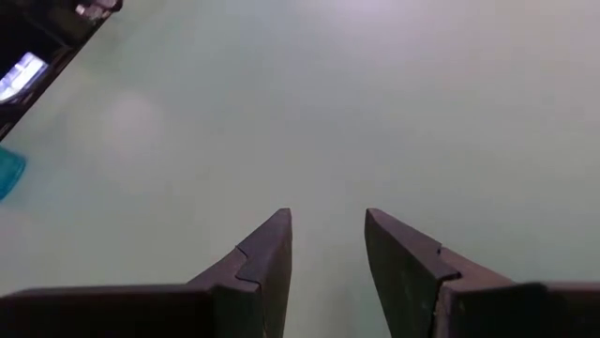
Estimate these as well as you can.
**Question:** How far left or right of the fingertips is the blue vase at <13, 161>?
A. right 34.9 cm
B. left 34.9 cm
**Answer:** B.

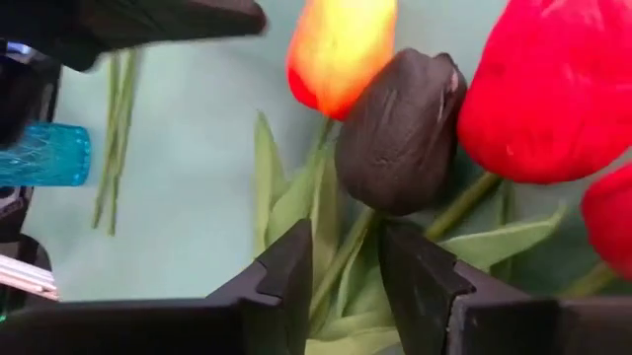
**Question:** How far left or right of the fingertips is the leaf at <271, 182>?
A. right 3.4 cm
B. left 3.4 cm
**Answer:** B.

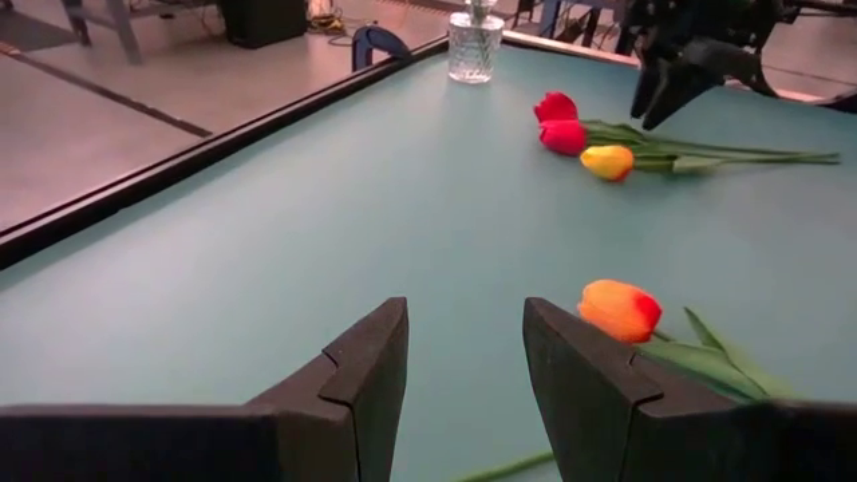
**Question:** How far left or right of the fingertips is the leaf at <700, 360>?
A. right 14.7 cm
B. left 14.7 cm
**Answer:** A.

